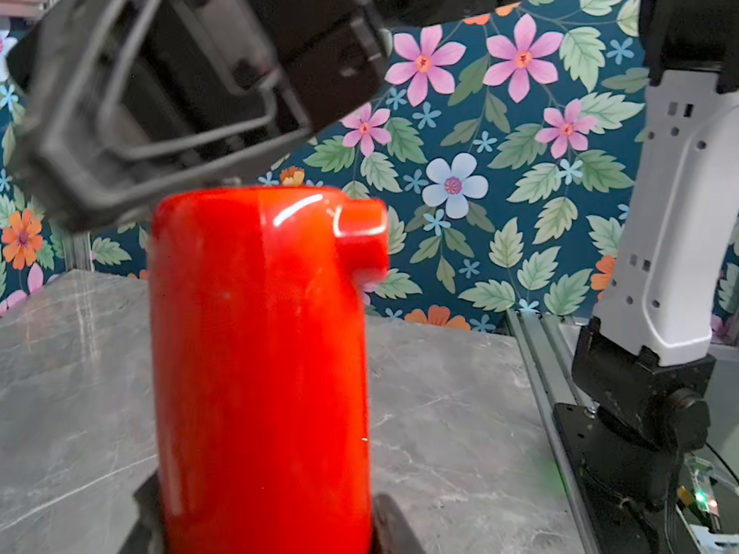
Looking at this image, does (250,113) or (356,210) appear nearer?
(356,210)

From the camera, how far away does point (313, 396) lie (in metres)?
0.069

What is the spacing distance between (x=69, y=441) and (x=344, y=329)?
536 mm

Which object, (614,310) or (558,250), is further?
(558,250)

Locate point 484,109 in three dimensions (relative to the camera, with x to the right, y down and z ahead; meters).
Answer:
(0.150, -0.216, 0.710)

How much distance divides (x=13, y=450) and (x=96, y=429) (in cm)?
8.0

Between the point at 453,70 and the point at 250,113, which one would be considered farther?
the point at 453,70

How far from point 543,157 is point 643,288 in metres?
0.362

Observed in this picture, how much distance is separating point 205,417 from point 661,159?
1.298ft

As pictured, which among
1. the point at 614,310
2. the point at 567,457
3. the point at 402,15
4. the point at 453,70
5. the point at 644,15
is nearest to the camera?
the point at 402,15

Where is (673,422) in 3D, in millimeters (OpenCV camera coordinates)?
(224, 101, 440)

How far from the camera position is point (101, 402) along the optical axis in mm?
543

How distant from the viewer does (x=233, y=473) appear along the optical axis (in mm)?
66

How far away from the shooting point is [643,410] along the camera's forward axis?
0.435 m

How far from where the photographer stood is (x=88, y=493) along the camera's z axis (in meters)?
0.432

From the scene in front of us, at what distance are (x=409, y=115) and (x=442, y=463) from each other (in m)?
0.428

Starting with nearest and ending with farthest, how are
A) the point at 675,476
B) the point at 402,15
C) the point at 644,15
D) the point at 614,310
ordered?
1. the point at 402,15
2. the point at 644,15
3. the point at 614,310
4. the point at 675,476

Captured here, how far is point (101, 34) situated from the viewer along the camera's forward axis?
0.309ft

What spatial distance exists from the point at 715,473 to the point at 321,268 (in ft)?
2.060

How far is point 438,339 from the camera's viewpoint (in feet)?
2.457

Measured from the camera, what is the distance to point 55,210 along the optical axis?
0.283 feet

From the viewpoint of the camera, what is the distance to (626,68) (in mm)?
687

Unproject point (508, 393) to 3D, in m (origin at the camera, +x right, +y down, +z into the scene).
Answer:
(0.160, 0.130, 0.662)
